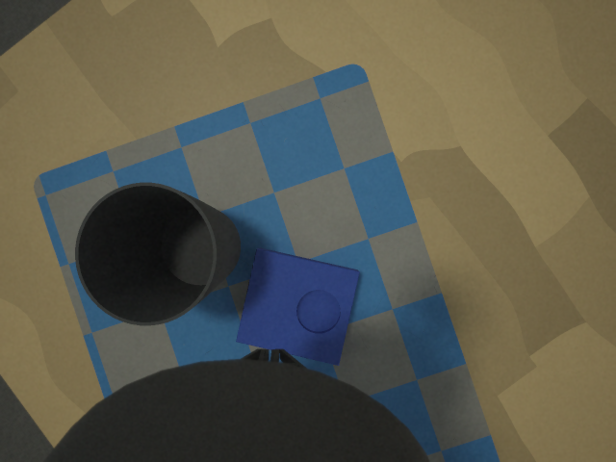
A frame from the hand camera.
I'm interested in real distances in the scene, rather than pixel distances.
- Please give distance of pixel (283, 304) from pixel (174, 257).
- around 8 cm
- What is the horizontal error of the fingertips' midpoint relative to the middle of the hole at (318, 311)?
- around 2 cm
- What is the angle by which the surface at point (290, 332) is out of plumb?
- around 90°
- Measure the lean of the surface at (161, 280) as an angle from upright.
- around 5°
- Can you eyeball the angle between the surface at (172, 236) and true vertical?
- around 90°
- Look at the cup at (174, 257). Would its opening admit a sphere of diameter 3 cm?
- yep
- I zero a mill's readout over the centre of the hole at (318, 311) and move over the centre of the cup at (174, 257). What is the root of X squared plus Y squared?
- around 9 cm
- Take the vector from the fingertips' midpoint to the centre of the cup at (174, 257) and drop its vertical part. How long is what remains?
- around 7 cm
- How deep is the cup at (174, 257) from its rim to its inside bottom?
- around 7 cm
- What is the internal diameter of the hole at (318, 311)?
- around 3 cm
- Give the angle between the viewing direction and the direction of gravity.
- around 2°
